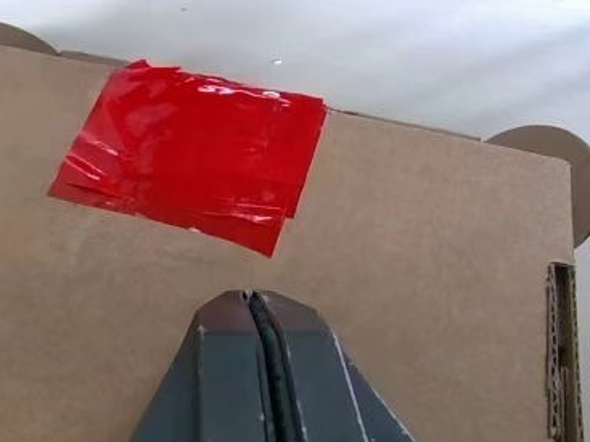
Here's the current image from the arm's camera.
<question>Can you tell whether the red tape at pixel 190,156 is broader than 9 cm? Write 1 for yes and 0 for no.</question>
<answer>0</answer>
